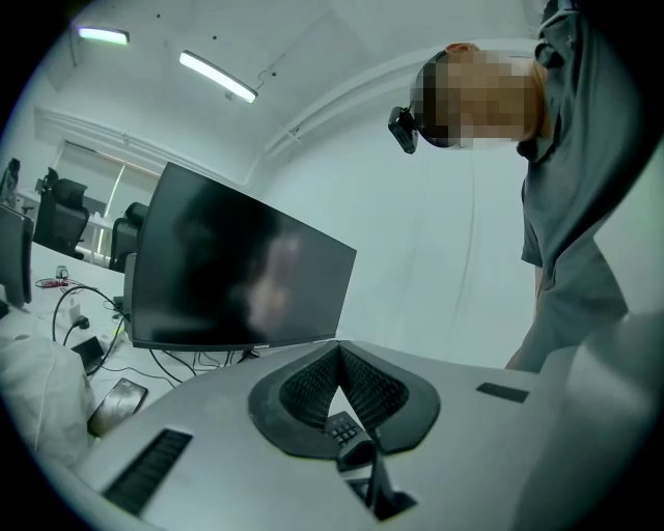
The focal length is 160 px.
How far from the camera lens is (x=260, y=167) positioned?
2.432m

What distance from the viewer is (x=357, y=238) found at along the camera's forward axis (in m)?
1.096

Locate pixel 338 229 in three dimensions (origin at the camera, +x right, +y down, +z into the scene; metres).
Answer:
(0.035, -0.283, 1.238)

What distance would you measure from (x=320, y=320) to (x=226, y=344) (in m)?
0.294

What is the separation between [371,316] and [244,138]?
3.233 m

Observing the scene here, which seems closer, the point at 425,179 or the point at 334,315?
the point at 334,315

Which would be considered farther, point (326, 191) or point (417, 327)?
point (326, 191)

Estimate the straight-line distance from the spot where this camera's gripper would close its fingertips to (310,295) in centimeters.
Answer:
36.7

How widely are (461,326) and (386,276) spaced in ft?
1.547

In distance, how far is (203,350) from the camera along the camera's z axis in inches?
10.34

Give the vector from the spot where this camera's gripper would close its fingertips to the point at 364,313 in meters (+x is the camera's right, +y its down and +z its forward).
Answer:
(0.176, 0.245, 0.810)

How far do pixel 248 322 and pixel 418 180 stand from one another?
3.778 ft

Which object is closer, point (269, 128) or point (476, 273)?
point (476, 273)

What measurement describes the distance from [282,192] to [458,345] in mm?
2521

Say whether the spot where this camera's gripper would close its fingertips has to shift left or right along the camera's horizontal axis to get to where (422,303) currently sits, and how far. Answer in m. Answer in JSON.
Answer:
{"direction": "right", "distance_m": 0.442}

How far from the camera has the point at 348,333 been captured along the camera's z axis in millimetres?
958

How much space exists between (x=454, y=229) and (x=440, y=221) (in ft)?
0.305

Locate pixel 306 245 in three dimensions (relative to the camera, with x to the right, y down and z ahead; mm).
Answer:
(-77, -54, 429)

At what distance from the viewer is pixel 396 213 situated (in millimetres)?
937

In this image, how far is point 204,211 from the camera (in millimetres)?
239

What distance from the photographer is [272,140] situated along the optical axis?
2.034 m

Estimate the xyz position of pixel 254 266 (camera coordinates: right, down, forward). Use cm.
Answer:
(-18.0, 0.3, 33.2)

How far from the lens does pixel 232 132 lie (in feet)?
6.093

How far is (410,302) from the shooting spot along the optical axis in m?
0.768

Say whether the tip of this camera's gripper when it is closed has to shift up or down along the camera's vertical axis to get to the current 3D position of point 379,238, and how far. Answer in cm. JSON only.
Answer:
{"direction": "up", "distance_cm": 22.7}

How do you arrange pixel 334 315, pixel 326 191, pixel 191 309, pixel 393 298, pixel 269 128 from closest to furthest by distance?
pixel 191 309 < pixel 334 315 < pixel 393 298 < pixel 326 191 < pixel 269 128

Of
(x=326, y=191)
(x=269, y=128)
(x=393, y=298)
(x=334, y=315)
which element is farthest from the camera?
(x=269, y=128)
